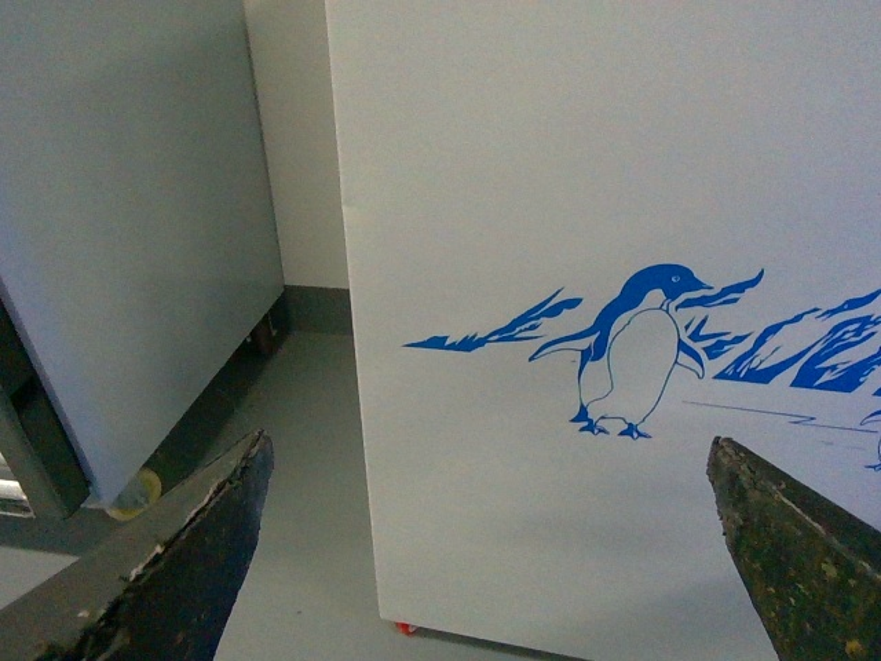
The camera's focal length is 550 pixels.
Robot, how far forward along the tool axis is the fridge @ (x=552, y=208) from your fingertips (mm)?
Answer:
233
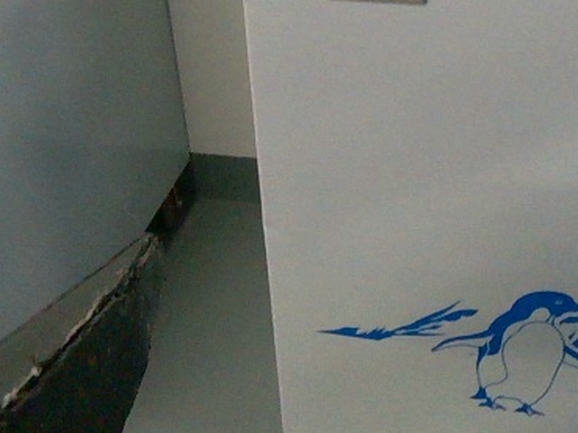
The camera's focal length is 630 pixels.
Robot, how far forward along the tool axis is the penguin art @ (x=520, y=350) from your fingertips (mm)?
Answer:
218
